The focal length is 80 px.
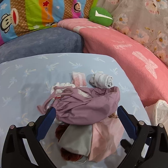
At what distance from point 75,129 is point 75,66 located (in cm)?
22.1

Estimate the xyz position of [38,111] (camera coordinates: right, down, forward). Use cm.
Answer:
(-11.7, 7.0, 17.1)

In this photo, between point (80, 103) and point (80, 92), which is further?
point (80, 92)

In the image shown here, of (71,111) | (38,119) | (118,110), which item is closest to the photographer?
(38,119)

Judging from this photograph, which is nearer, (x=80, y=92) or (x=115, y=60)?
(x=80, y=92)

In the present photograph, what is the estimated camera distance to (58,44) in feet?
1.56

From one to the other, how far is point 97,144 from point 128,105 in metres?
0.17

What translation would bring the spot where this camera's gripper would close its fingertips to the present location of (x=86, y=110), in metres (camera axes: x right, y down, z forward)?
(0.000, 0.009, 0.000)

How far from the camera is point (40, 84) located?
21.9 centimetres

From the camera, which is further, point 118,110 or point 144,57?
point 144,57

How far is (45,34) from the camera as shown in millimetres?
511

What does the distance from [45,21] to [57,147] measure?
3.040 ft

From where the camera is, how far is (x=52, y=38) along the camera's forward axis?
0.47 meters

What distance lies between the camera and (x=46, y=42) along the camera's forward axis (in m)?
0.43

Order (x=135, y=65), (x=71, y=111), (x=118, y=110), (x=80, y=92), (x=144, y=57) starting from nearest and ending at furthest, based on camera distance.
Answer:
1. (x=118, y=110)
2. (x=71, y=111)
3. (x=80, y=92)
4. (x=135, y=65)
5. (x=144, y=57)

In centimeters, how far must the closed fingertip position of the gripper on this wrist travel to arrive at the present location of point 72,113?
2.9

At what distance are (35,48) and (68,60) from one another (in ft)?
0.89

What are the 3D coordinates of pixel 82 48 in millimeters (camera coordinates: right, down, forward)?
(-17, -309, 636)

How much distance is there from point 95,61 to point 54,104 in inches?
9.90

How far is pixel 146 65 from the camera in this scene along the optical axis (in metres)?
0.35

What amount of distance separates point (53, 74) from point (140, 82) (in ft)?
1.37

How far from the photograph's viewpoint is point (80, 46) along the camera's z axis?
611mm

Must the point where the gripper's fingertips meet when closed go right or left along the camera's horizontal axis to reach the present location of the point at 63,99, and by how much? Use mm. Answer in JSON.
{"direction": "left", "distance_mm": 46}

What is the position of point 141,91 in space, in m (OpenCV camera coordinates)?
(0.319, 0.040, 0.357)

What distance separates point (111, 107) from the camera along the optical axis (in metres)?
0.13

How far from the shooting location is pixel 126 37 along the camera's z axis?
2.181 ft

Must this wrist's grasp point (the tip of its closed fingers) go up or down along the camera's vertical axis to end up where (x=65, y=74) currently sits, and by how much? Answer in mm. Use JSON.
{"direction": "up", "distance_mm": 65}
